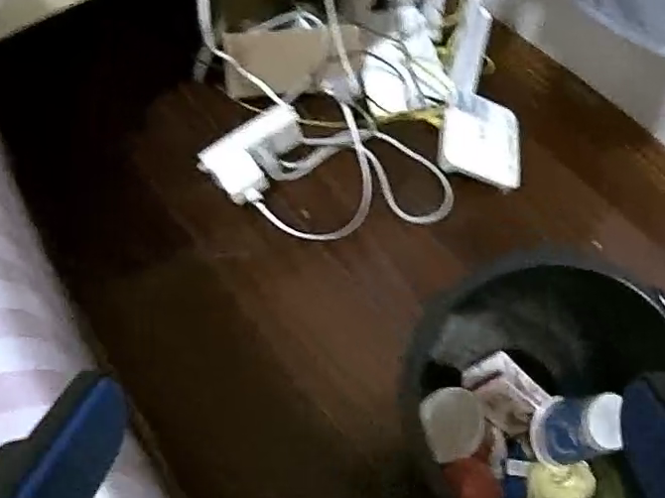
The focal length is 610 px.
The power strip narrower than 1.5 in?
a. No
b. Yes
a. No

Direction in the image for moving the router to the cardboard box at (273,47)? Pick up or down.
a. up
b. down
a. up

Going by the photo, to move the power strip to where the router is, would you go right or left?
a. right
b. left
a. right

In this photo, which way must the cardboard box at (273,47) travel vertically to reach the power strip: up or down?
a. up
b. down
b. down

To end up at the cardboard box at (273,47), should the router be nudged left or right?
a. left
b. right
a. left

